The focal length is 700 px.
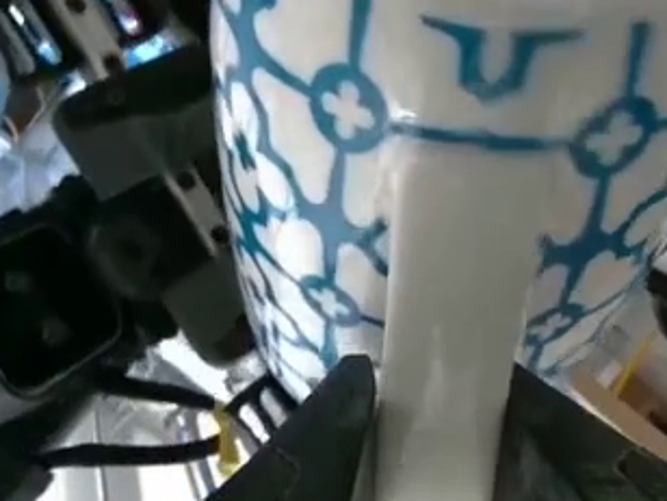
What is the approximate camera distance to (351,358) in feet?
0.333

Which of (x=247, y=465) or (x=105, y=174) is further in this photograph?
(x=105, y=174)

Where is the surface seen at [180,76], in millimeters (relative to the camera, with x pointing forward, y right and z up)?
(203, -43, 49)

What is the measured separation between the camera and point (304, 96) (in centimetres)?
9.7

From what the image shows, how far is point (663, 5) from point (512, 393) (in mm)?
51

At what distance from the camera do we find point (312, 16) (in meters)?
0.089

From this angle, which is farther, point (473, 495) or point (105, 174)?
point (105, 174)

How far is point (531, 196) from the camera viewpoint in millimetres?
87

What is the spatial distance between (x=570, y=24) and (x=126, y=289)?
0.180m

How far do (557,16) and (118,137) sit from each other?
14.9 cm

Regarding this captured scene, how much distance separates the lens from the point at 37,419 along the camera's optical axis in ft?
0.860

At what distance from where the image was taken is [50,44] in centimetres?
21.5

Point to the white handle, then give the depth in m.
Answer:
[434, 374], 0.091 m

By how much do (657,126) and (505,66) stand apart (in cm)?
2.5

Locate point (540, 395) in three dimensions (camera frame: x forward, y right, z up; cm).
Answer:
(8.6, 2.6, -1.8)

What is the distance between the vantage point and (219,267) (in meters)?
0.223

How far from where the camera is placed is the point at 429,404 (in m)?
0.092

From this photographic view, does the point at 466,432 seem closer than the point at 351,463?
No
